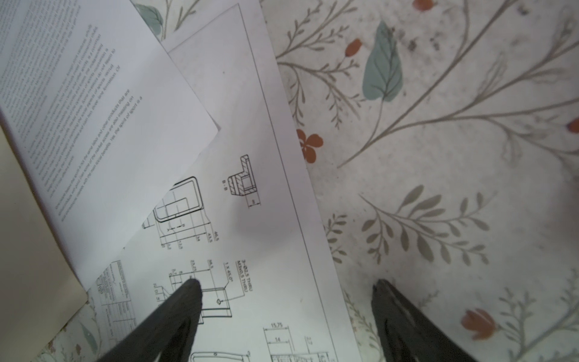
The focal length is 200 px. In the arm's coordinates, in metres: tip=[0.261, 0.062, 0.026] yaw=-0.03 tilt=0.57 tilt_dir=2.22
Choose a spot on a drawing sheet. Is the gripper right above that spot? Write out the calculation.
Drawing sheet: pixel (232, 230)
Where the gripper would land: (296, 273)
Offset right in the picture ≈ -0.042 m
Offset up in the picture ≈ 0.019 m
Picture right, in the arm's axes = (cos(yaw), sin(yaw)) = (cos(-0.03), sin(-0.03)) = (1.000, -0.030)
Picture up, in the arm's axes = (-sin(yaw), cos(yaw)) = (0.030, 1.000)
Move = offset right * picture right + offset up * picture up = -0.042 * (1.000, -0.030) + 0.019 * (0.030, 1.000) = (-0.041, 0.020) m
Goal = tip + move = (0.261, 0.062) + (-0.041, 0.020) = (0.220, 0.082) m
Distance to move = sqrt((-0.041)^2 + 0.020^2) = 0.046 m
Lined up (within 0.02 m)? 0.046 >= 0.02, so no
